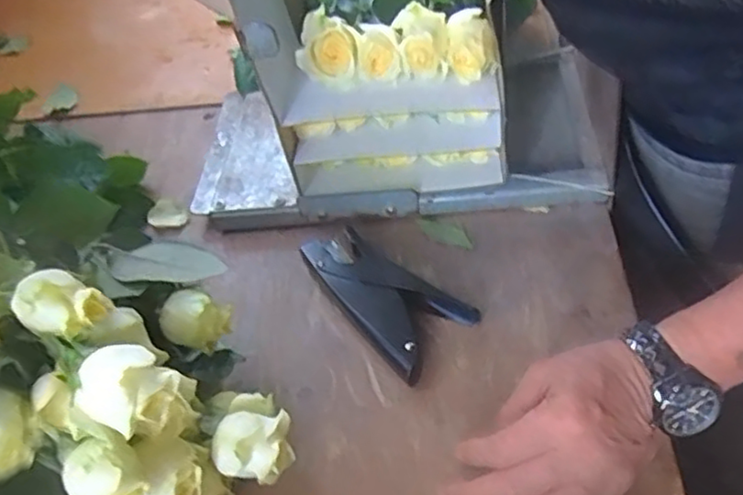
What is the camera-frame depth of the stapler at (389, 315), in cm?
51.3
